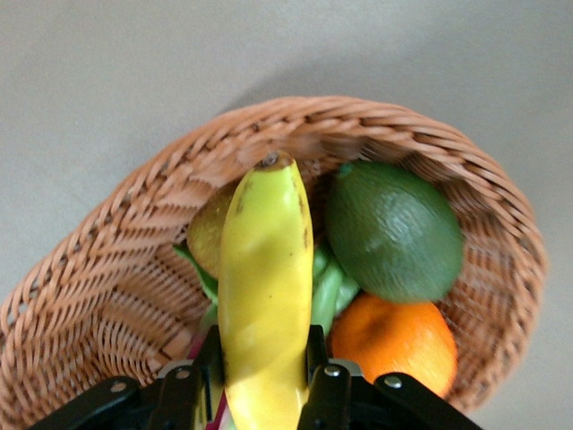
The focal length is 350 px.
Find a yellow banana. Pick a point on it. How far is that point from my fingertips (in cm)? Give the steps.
Where the fingertips would meet: pixel (265, 342), depth ≈ 16.4 cm
Yellow banana: pixel (265, 269), depth ≈ 12.7 cm
Forward = object depth - fingertip depth = 12.7 - 16.4 = -3.7 cm
Right of the fingertips ≈ 0.2 cm
Down from the fingertips ≈ -4.0 cm
Straight-line distance = √(forward² + right² + down²) = √((-3.7)² + 0.2² + (-4.0)²) = 5.5 cm
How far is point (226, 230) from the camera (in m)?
0.134
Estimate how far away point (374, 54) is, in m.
0.199
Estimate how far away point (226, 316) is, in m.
0.135
